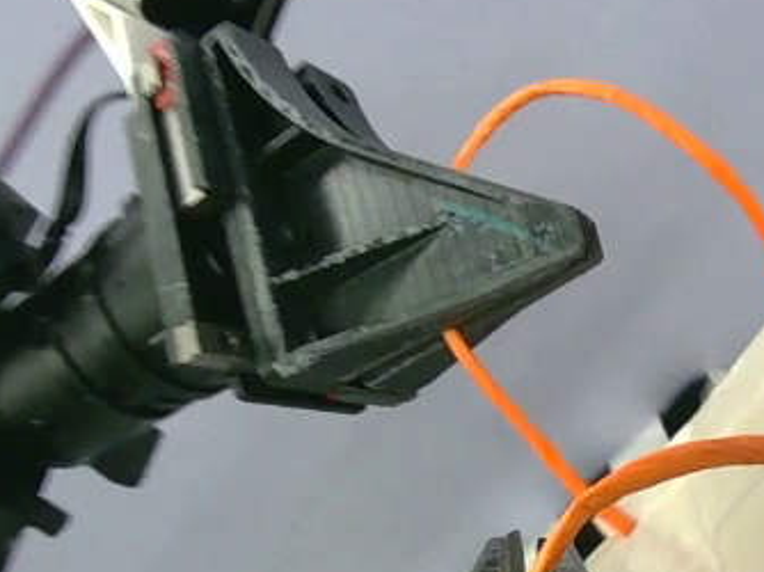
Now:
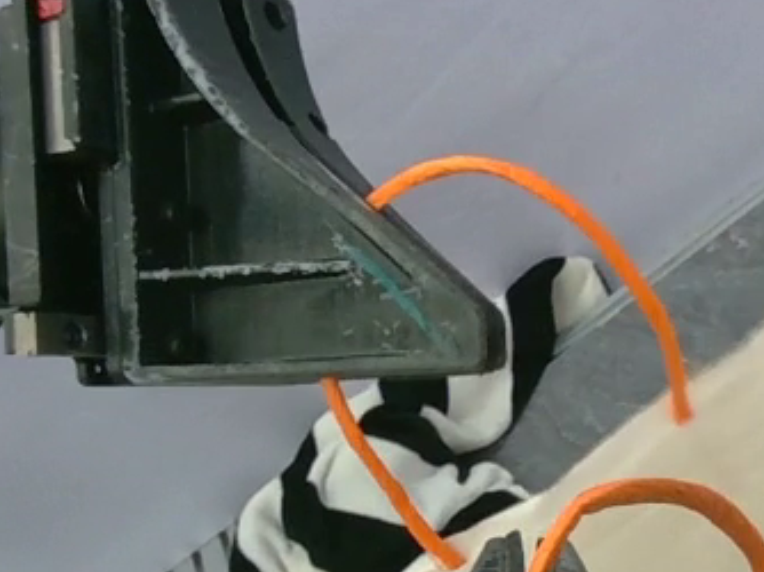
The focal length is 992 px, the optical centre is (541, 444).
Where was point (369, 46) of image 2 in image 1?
hidden
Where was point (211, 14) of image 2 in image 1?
moved
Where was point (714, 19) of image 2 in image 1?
out of view
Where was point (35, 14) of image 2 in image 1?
moved
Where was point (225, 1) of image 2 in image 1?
moved
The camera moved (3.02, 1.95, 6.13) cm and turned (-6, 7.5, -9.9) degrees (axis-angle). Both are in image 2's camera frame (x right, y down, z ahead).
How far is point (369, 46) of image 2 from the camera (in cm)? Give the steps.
In image 1: hidden, so can't triangulate
Depth ~ 67.8 cm
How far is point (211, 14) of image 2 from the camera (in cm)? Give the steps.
In image 1: it moved, so can't triangulate
Depth ~ 22.4 cm
